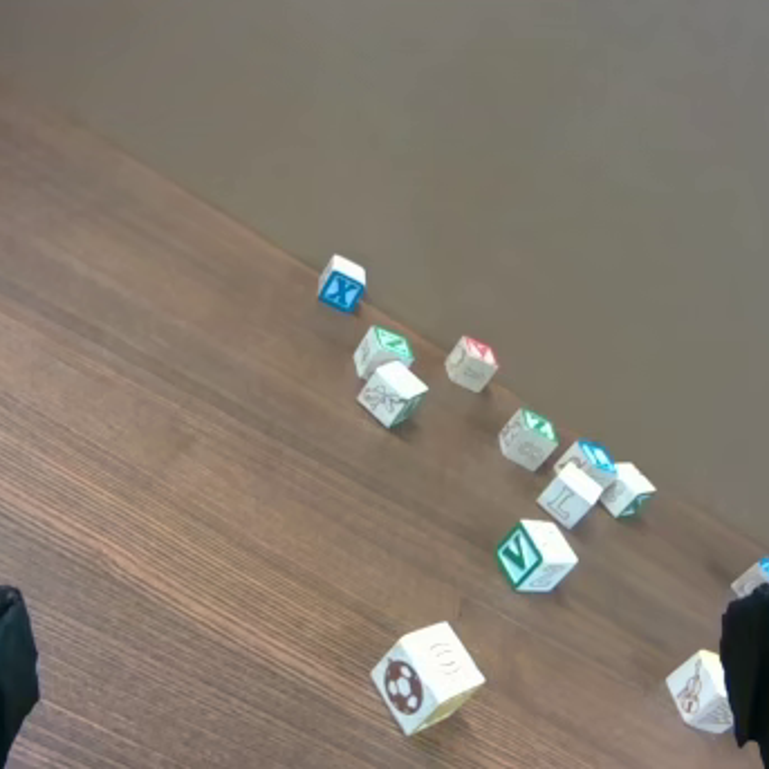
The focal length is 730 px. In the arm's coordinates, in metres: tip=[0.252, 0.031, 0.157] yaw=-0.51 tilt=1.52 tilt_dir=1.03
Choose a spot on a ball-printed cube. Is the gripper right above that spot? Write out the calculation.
Ball-printed cube: pixel (424, 678)
Going straight down, the gripper lands: below the picture
Gap right in the picture ≈ 0.102 m
Gap up in the picture ≈ 0.126 m
Picture right, in the arm's axes = (cos(yaw), sin(yaw)) = (cos(-0.51), sin(-0.51)) = (0.873, -0.488)
Picture up, in the arm's axes = (-sin(yaw), cos(yaw)) = (0.488, 0.873)
Move = gap right * picture right + gap up * picture up = 0.102 * (0.873, -0.488) + 0.126 * (0.488, 0.873) = (0.151, 0.060) m
Goal = tip + move = (0.252, 0.031) + (0.151, 0.060) = (0.403, 0.091) m
Length of the move = sqrt(0.151^2 + 0.060^2) = 0.162 m
Lined up (within 0.02 m)? 0.162 >= 0.02, so no
